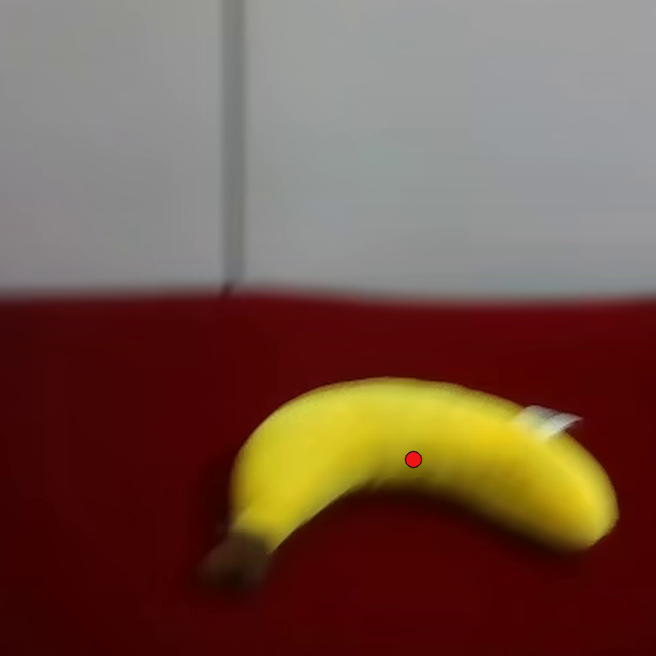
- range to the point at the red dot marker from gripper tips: 35.8 cm
